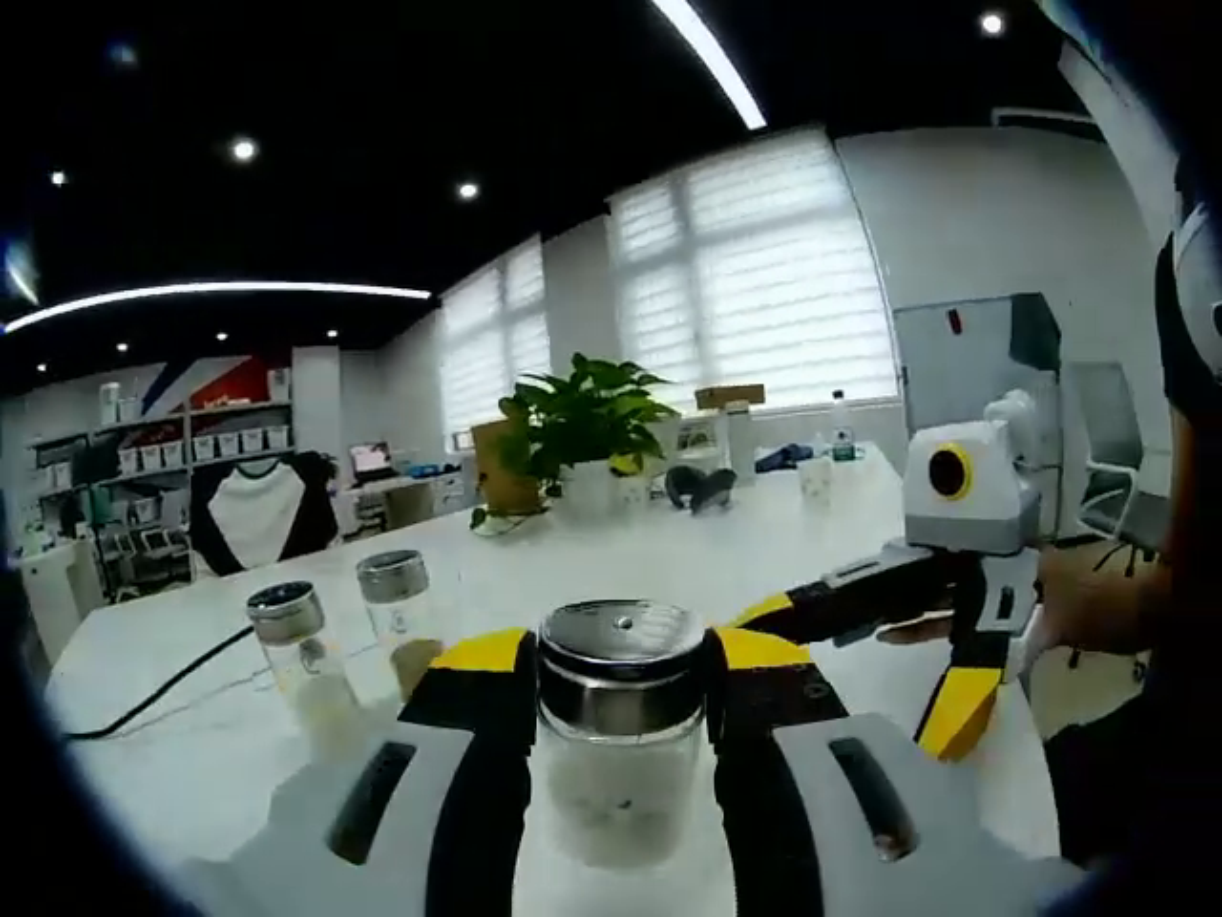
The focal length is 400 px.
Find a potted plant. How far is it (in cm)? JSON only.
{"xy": [579, 421], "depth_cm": 83.0}
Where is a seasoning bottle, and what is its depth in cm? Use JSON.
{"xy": [392, 577], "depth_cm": 23.6}
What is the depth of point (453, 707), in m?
0.063
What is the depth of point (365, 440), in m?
4.364
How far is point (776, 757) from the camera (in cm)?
4.9
